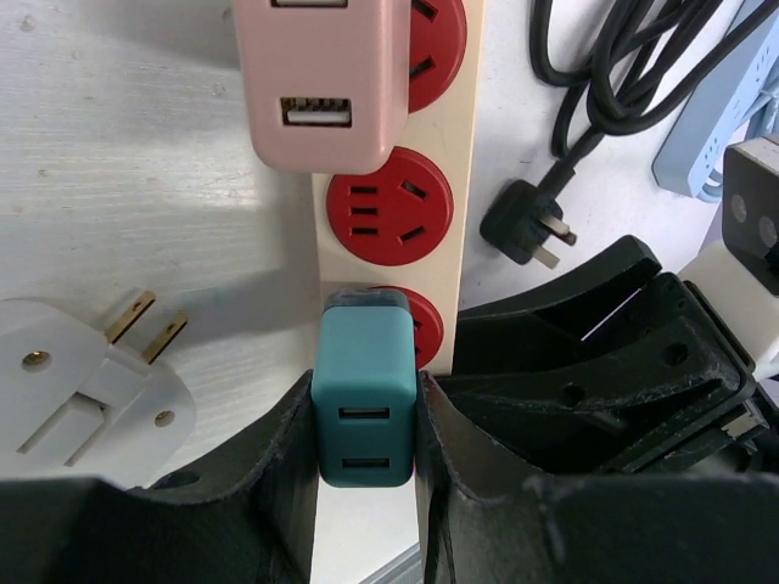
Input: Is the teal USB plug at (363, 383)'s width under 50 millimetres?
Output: yes
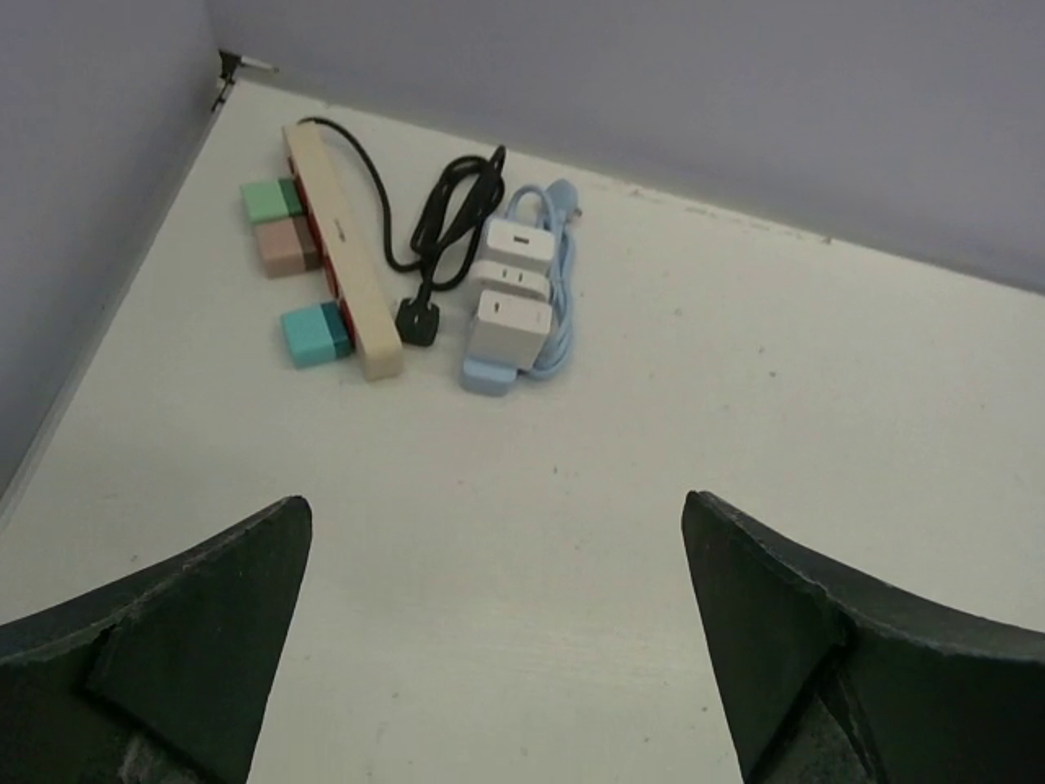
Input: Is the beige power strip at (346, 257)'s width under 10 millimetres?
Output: no
